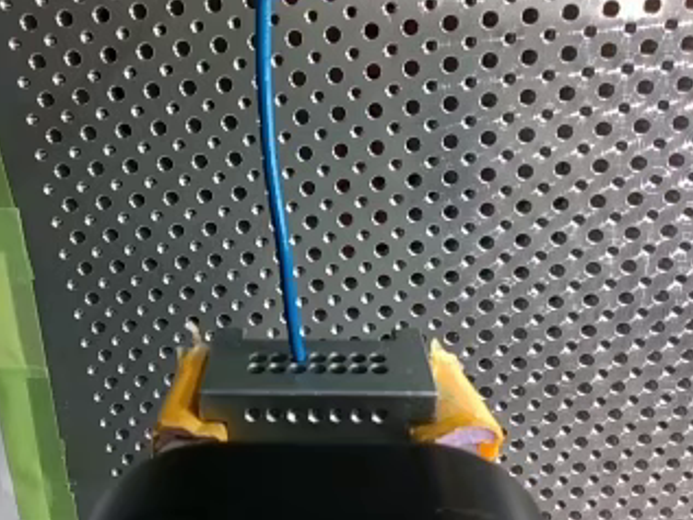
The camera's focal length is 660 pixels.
The perforated table at x=551, y=217 is at a depth of 15.1 in.
Looking through the camera, pixel x=215, y=226 is about 15.3 in away.
The camera is separated from pixel x=626, y=132 by 14.4 in.
The depth of pixel x=228, y=149 is 14.5 in.
Between pixel x=615, y=75 and the perforated table at x=551, y=217, the distance is 3.2 in.
The camera sees pixel x=71, y=276 at a depth of 15.6 in.
The z-distance from the camera to pixel x=401, y=169 is 14.7 in.
